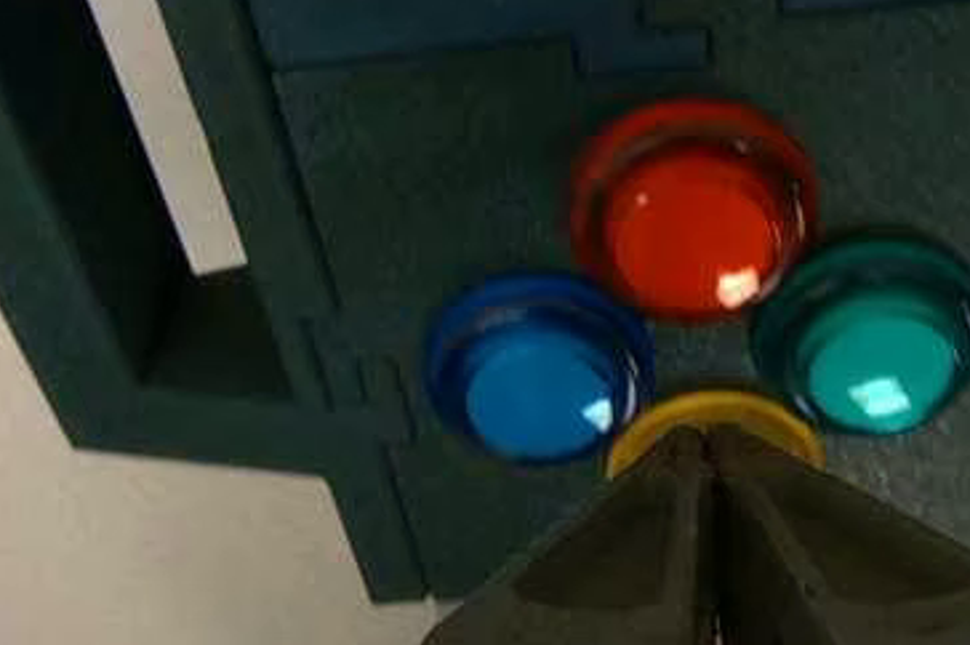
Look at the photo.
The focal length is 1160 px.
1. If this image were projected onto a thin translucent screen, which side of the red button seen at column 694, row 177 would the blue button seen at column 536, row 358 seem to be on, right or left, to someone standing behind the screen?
Right
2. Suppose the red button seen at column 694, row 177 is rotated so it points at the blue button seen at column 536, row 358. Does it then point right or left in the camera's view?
Left
